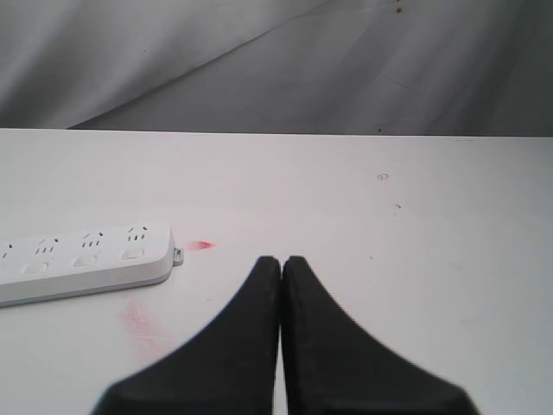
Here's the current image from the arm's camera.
Q: Looking at this photo, what's the depth of pixel x=75, y=207 (centimeters)? Tell me briefly.
A: 52.8cm or so.
Q: Looking at this photo, what's the depth of pixel x=441, y=211 (centimeters)? Tell me briefly.
A: 49.7cm or so.
Q: Looking at this photo, what's the depth of pixel x=192, y=90 (centimeters)? Tell me briefly.
A: 95.7cm or so.
Q: Looking at this photo, what's the depth of pixel x=140, y=358 (centimeters)? Tell me briefly.
A: 33.5cm or so.
Q: Looking at this photo, what's the depth of pixel x=505, y=91 (centimeters)? Tell me briefly.
A: 87.4cm or so.
